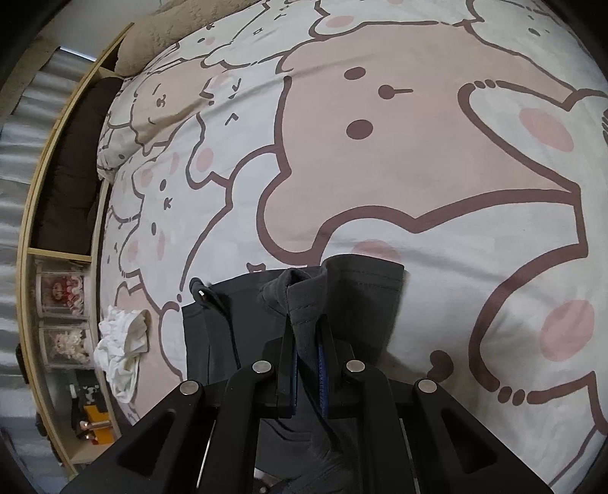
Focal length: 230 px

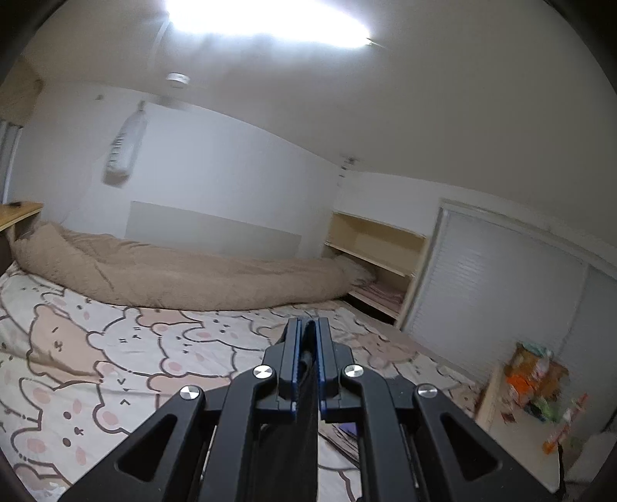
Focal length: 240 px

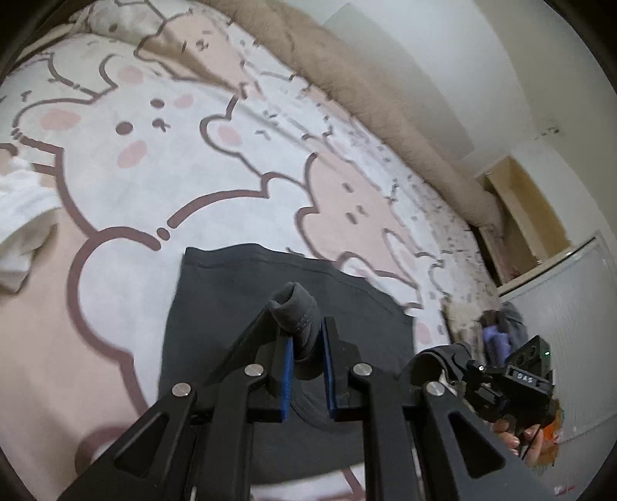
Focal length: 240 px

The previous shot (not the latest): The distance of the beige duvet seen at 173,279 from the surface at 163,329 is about 257 millimetres.
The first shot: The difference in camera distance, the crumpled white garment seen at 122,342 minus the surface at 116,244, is -160 millimetres.
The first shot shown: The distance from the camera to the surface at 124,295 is 379 millimetres.
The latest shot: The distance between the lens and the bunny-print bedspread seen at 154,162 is 197 millimetres.
